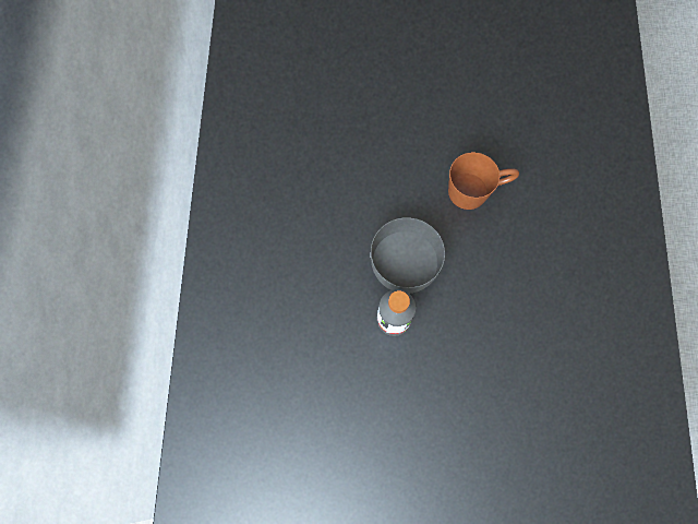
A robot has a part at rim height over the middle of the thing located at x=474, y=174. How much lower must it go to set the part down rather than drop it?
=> 6.2 cm
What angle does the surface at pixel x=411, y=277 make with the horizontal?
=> 0°
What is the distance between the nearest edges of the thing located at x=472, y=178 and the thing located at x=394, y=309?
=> 19.1 cm
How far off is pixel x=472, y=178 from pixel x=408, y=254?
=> 18.0 cm
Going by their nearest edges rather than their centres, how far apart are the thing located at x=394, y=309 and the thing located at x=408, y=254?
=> 1.1 cm
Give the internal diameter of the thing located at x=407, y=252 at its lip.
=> 11.5 cm
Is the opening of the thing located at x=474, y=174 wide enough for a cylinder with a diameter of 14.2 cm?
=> No
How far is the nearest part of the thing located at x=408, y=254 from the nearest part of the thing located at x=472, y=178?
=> 7.2 cm
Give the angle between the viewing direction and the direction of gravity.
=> 18°
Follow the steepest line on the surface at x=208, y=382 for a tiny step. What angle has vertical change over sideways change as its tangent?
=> 0°
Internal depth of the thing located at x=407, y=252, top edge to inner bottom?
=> 4.8 cm
